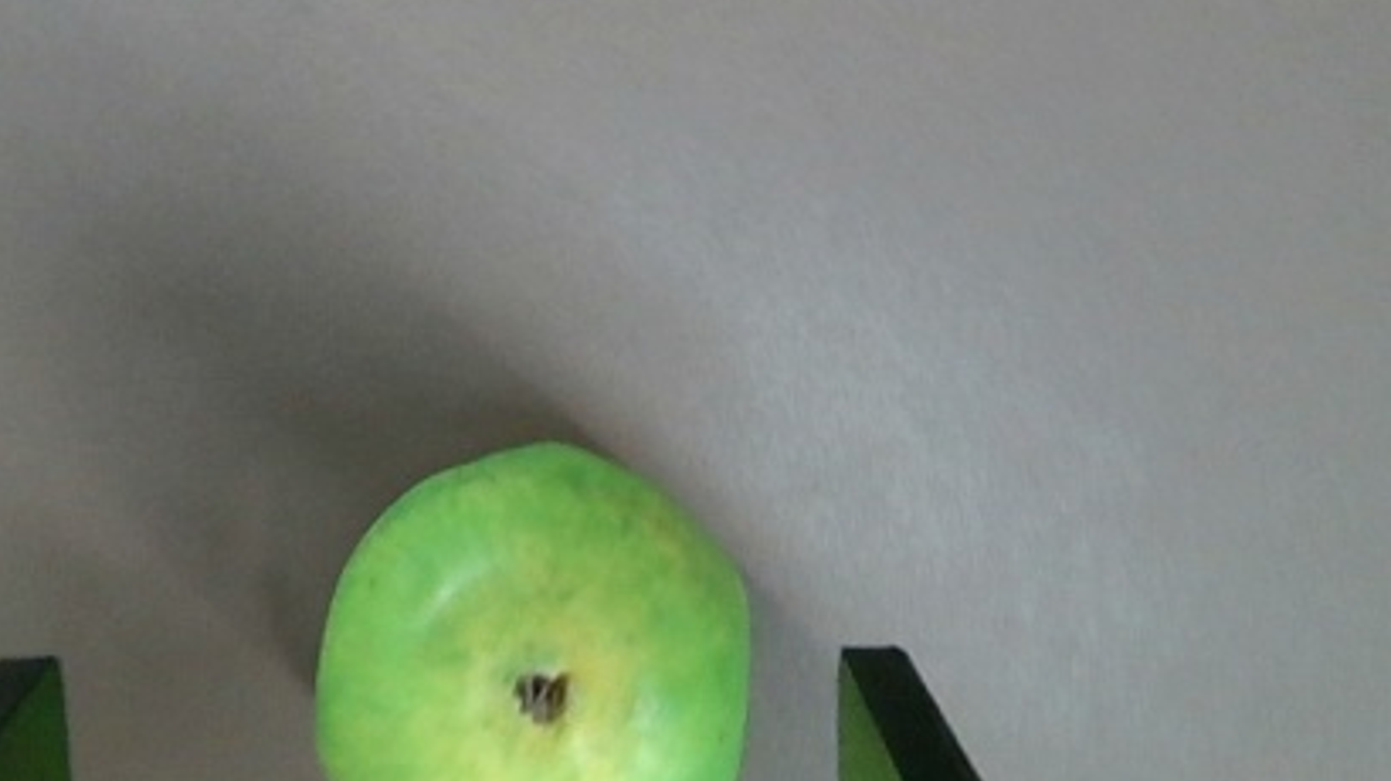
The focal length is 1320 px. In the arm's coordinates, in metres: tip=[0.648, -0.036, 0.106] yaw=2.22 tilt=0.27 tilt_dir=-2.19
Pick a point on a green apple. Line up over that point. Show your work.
Green apple: pixel (537, 636)
Where the gripper would land: (490, 619)
Gap right in the image ~ 0.007 m
Gap up in the image ~ -0.003 m
Image right, in the arm's axes = (cos(yaw), sin(yaw)) = (cos(2.22), sin(2.22)) = (-0.605, 0.797)
Image up, in the arm's axes = (-sin(yaw), cos(yaw)) = (-0.797, -0.605)
Move = gap right * image right + gap up * image up = 0.007 * (-0.605, 0.797) + (-0.003) * (-0.797, -0.605) = (-0.002, 0.007) m
Target = tip + move = (0.648, -0.036) + (-0.002, 0.007) = (0.646, -0.029) m
Distance to move = sqrt((-0.002)**2 + 0.007**2) = 0.007 m
Lined up before the move (within 0.02 m)? 0.007 < 0.02, so yes
